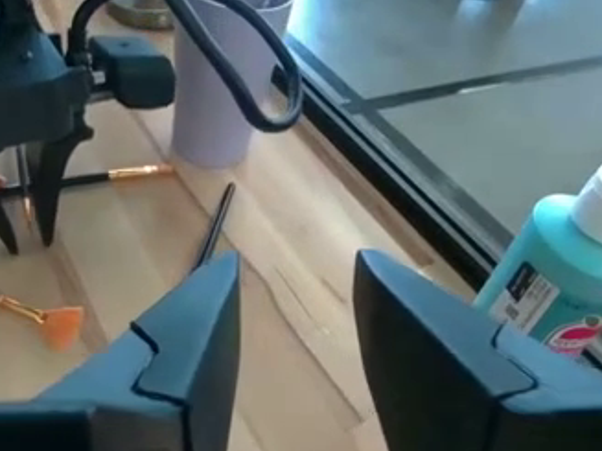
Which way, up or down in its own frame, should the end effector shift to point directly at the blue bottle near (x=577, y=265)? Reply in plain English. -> Shift down.
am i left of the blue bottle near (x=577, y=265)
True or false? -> true
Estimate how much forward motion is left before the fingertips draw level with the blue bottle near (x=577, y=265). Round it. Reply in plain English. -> About 0.11 m, forward only.
